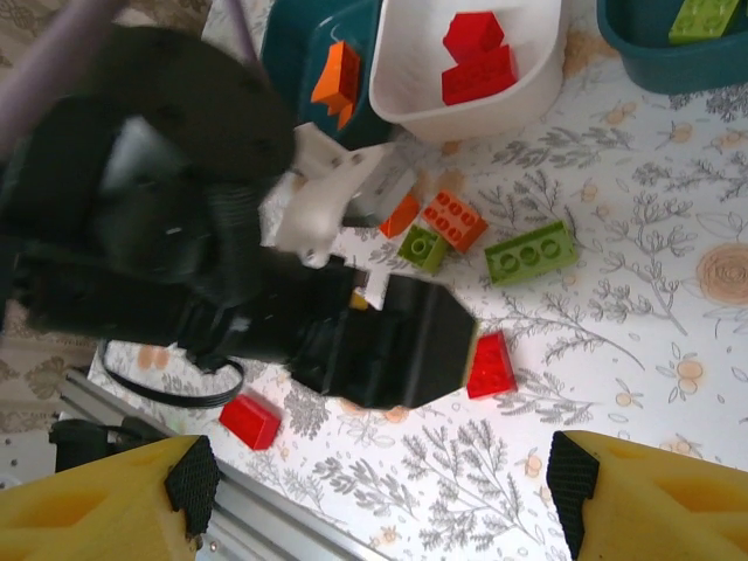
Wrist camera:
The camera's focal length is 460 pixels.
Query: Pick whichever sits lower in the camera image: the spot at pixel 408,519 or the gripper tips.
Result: In the camera image, the spot at pixel 408,519 appears lower than the gripper tips.
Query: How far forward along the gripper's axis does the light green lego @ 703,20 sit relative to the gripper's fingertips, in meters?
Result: About 0.276 m along the axis.
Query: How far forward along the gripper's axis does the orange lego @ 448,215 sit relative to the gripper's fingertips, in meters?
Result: About 0.300 m along the axis.
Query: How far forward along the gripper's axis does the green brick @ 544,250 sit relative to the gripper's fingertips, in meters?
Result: About 0.246 m along the axis.
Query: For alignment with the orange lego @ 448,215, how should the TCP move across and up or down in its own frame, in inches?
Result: Aligning the claw with the orange lego @ 448,215 in the end effector's frame takes 2.4 in to the right and 1.6 in down.
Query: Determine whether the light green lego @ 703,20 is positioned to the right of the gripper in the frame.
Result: yep
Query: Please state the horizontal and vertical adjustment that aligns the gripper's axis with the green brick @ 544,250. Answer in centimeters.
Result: To center the green brick @ 544,250 on the tool axis, the gripper moves 12.5 cm to the right and 5.2 cm down.
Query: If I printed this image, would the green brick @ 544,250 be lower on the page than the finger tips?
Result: Nope.
